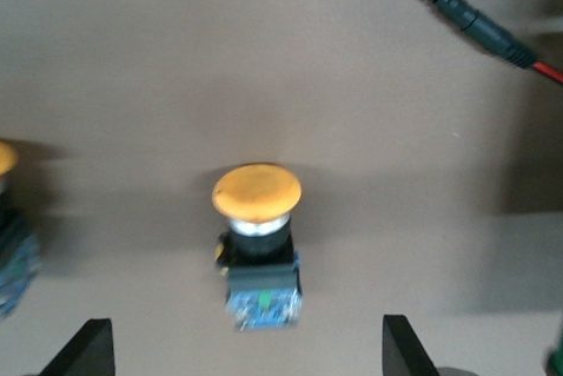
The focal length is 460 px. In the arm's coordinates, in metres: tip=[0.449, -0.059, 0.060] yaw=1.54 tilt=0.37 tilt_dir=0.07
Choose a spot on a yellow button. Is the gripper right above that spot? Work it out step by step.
Yellow button: pixel (256, 192)
Spot straight below the gripper: (251, 246)
Offset right in the picture ≈ 0.003 m
Offset up in the picture ≈ 0.024 m
Picture right, in the arm's axes = (cos(yaw), sin(yaw)) = (cos(1.54), sin(1.54)) = (0.031, 1.000)
Picture up, in the arm's axes = (-sin(yaw), cos(yaw)) = (-1.000, 0.031)
Move = offset right · picture right + offset up · picture up = 0.003 · (0.031, 1.000) + 0.024 · (-1.000, 0.031) = (-0.024, 0.004) m
Goal = tip + move = (0.449, -0.059) + (-0.024, 0.004) = (0.425, -0.055) m
Distance to move = √((-0.024)² + 0.004²) = 0.024 m
Lined up (within 0.02 m)? 0.024 ≥ 0.02, so no
